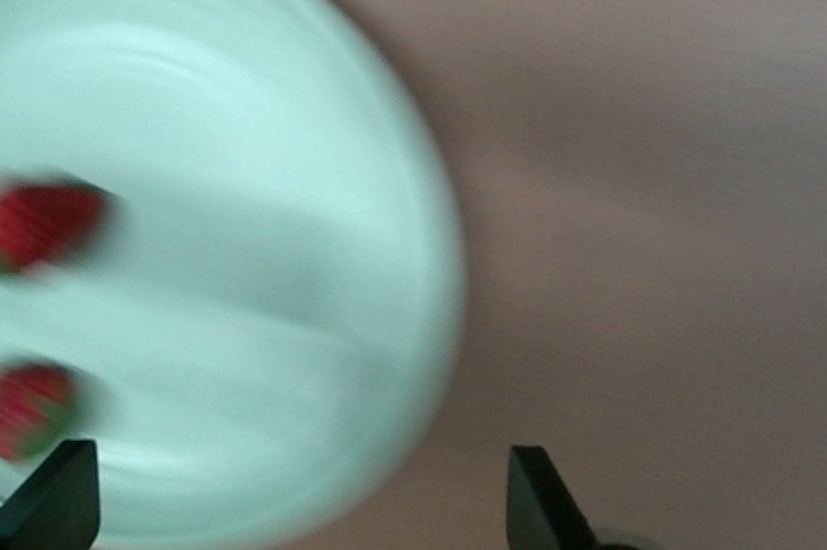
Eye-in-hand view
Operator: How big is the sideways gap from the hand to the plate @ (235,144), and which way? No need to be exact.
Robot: 0.02 metres left
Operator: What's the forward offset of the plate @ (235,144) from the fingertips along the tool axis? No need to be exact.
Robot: roughly 0.04 metres
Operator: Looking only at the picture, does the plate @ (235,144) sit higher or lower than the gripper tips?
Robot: higher
